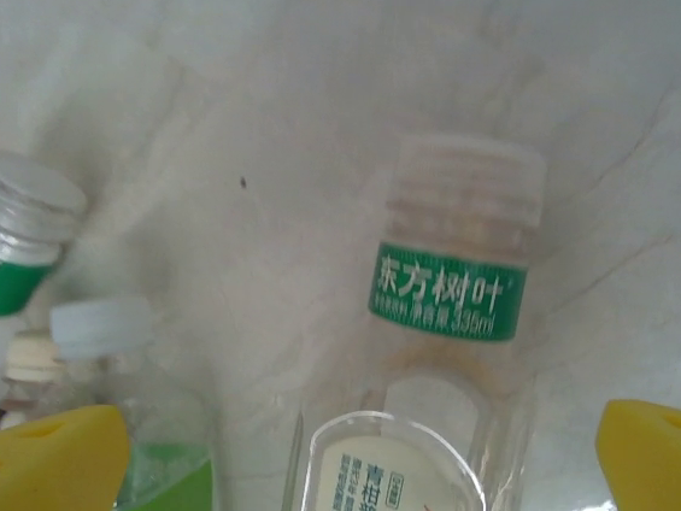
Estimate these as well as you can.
(1) Give me the range from the camera to the spot at pixel (76, 223). Give it in inches. Roughly is fine.
Solution: It's about 8 inches away.
(2) I want the one farther from the camera, the spot at pixel (223, 98) or the spot at pixel (528, 111).
Solution: Farther: the spot at pixel (223, 98)
(3) Estimate depth: the spot at pixel (420, 129). Give it in inches. Roughly is fine.
Solution: I'd say 6 inches.
(4) If I'm looking through this camera, how far away is the spot at pixel (505, 487) in inches? Roughly is fine.
Solution: 6 inches or so.
(5) i need the depth for the spot at pixel (358, 221)
Give it in inches. Roughly is fine.
Solution: Roughly 7 inches.
(6) In three-dimensional space, how far apart are the spot at pixel (223, 98) and the spot at pixel (528, 111) in inches? Roughly is fine.
Solution: Approximately 5 inches.
(7) What's the depth to the spot at pixel (429, 116) in inches? Roughly is fine.
Solution: Estimated at 6 inches.
(8) distance from the spot at pixel (505, 487) to the spot at pixel (358, 221) in inches? Roughly is fine.
Solution: I'd say 4 inches.
